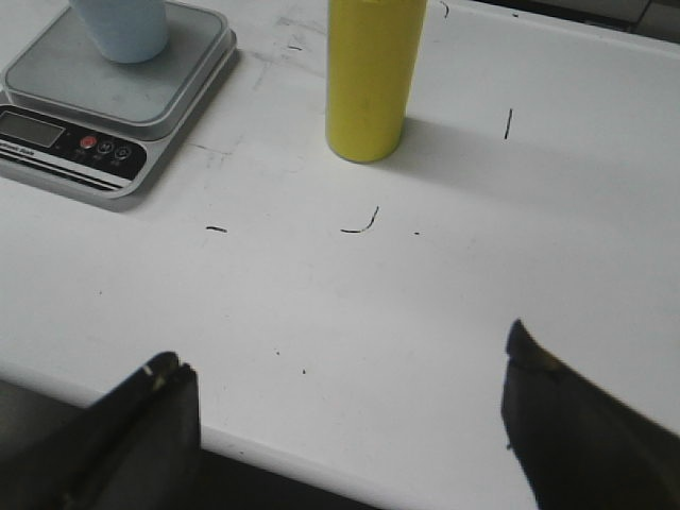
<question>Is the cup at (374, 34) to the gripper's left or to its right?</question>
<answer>right</answer>
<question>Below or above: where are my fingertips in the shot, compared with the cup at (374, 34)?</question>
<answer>below</answer>
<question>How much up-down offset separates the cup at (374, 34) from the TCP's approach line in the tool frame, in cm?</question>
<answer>up by 7.7 cm</answer>
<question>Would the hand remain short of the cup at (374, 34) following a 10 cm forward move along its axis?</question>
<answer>yes</answer>
